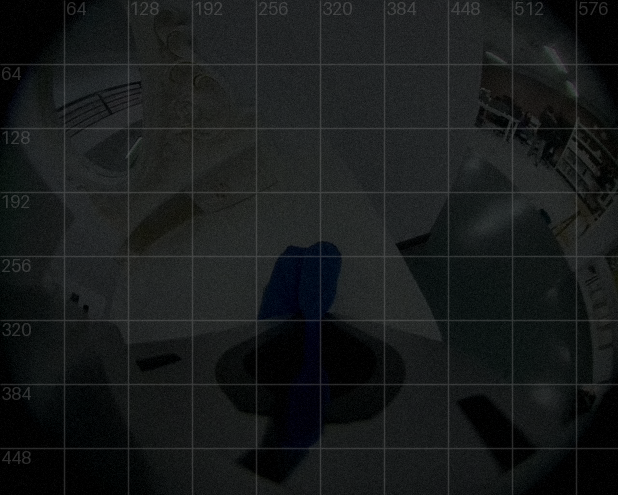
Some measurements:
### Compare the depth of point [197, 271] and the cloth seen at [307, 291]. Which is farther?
point [197, 271]

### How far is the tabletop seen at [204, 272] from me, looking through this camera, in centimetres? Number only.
19.7

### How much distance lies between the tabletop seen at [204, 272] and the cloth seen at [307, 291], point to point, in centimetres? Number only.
18.9

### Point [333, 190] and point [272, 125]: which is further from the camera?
point [272, 125]

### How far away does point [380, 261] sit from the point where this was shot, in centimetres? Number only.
14.0

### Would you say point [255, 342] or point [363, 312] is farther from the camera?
point [363, 312]

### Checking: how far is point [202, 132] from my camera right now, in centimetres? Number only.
22.2

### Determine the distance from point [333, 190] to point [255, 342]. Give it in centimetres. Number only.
20.5

